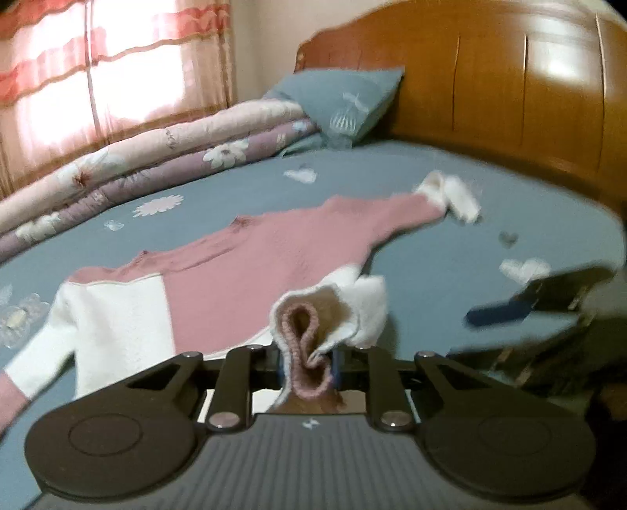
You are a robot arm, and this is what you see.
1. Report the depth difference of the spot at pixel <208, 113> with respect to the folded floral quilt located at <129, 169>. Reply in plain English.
Relative to the camera, the spot at pixel <208, 113> is deeper than the folded floral quilt located at <129, 169> by 130.4cm.
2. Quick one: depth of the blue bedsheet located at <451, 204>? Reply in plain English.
The camera is separated from the blue bedsheet located at <451, 204> by 48.3cm.
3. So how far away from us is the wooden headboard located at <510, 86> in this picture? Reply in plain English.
In camera coordinates, the wooden headboard located at <510, 86> has a depth of 60.4cm.
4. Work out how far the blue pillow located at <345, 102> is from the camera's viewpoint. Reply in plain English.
By my estimate, the blue pillow located at <345, 102> is 96.8cm from the camera.
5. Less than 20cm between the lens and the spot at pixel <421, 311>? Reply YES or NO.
NO
